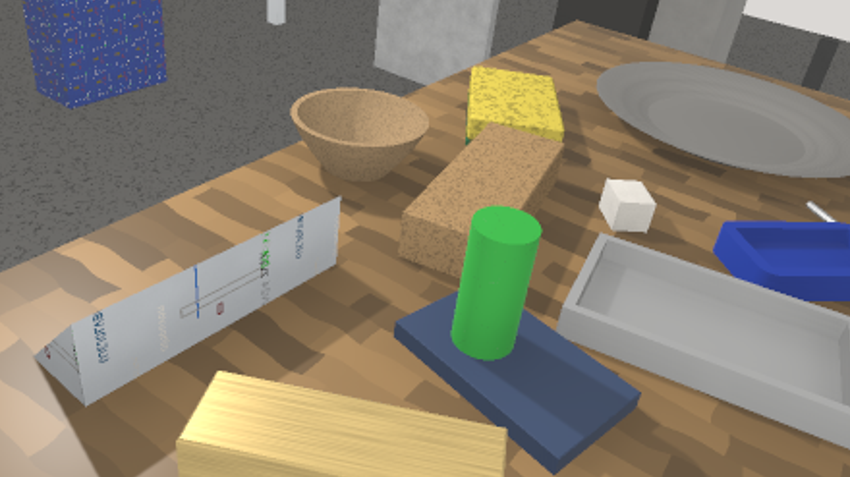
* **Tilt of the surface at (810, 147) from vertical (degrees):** 73°
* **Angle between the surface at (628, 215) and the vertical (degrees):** 0°
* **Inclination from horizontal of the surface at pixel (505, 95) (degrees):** 0°
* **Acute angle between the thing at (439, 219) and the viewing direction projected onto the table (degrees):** 19°
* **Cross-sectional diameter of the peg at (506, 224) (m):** 0.03 m
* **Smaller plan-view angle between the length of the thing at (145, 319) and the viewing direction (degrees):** 34°
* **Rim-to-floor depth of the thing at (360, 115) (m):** 0.03 m
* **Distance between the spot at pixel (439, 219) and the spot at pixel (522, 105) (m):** 0.19 m
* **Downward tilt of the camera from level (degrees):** 34°
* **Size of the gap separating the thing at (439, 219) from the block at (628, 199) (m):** 0.03 m
